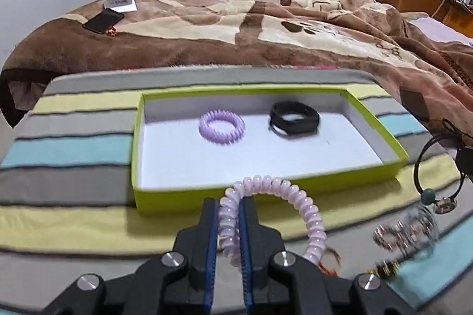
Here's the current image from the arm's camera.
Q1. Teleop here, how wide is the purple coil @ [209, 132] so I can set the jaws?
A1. 5.3 cm

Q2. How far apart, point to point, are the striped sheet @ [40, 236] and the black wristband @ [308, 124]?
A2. 30.4 cm

